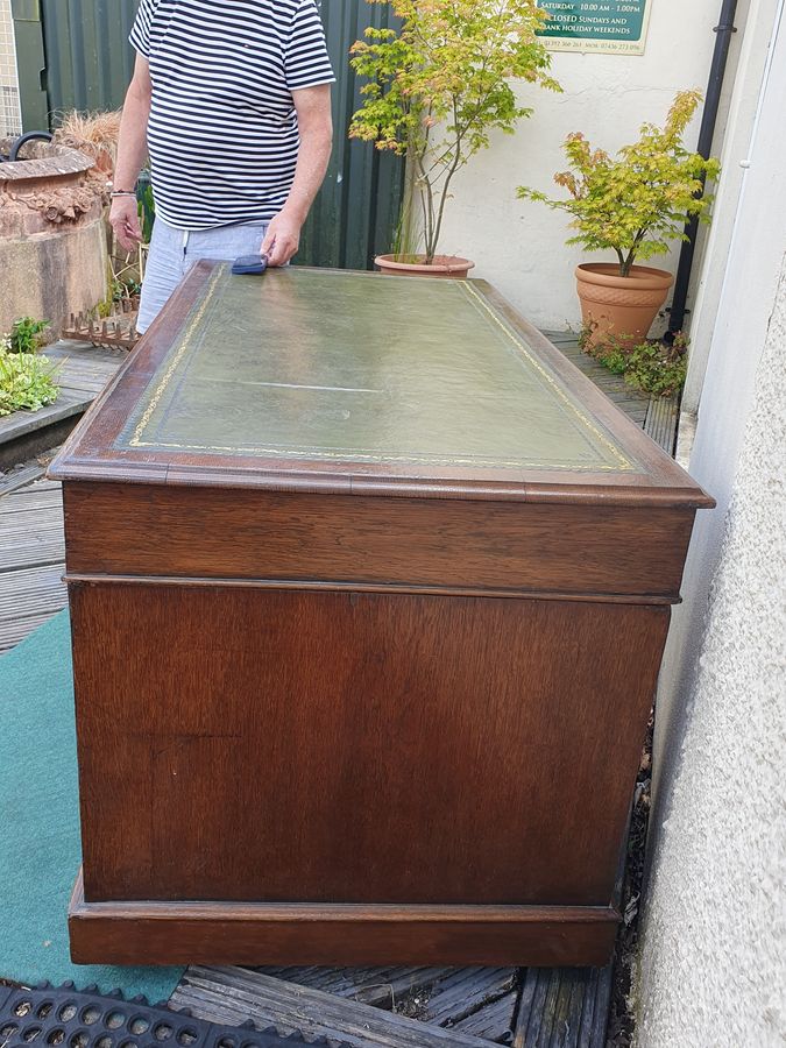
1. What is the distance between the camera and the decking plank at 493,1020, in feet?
Seen from the camera, the decking plank at 493,1020 lies at a depth of 7.6 feet.
